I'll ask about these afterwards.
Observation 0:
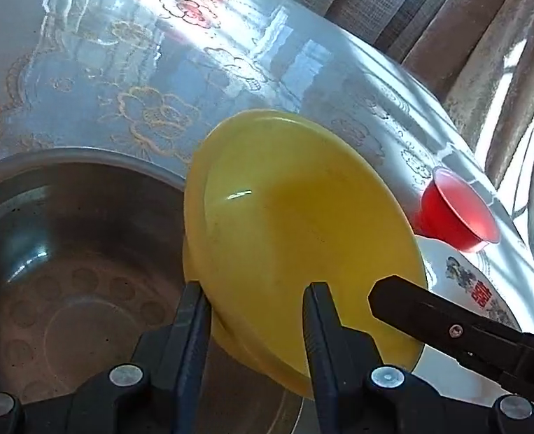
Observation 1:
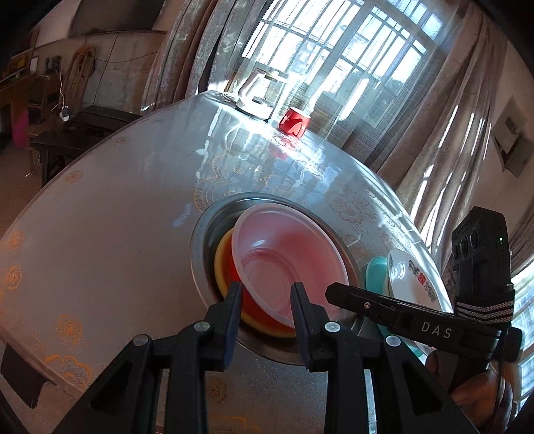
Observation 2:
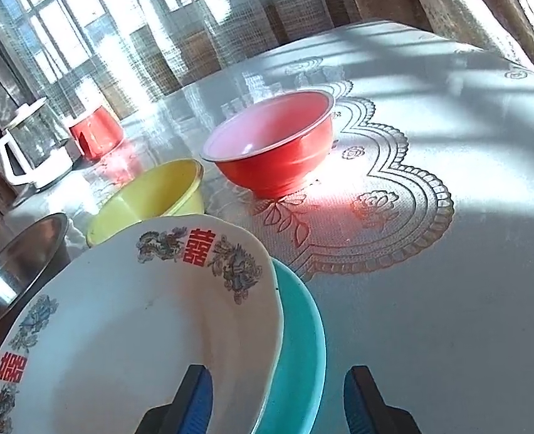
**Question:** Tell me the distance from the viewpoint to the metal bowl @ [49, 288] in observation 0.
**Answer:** 20.5 cm, roughly.

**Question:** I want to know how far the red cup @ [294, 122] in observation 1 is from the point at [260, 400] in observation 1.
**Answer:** Close to 67.6 cm.

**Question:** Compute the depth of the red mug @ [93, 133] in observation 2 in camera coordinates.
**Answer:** 64.7 cm.

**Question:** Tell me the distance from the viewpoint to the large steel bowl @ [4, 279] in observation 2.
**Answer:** Around 36.1 cm.

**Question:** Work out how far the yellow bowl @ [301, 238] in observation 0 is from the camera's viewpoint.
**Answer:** The yellow bowl @ [301, 238] in observation 0 sits about 19.6 cm away.

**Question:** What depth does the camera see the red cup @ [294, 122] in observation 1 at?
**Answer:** The depth is 58.2 cm.

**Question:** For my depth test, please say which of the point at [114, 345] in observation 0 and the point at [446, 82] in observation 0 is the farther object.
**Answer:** The farther one is the point at [446, 82] in observation 0.

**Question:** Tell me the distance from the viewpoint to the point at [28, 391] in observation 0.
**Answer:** I'd estimate 16.7 cm.

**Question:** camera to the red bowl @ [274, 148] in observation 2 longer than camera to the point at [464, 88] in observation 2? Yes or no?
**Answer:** No

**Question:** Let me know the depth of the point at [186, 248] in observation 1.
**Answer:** It's 20.3 cm away.

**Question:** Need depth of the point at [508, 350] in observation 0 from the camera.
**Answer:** I'd say 12.0 cm.

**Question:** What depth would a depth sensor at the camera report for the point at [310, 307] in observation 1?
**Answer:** About 9.7 cm.

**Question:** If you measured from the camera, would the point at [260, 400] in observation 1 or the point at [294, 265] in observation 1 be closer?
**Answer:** The point at [260, 400] in observation 1 is closest.

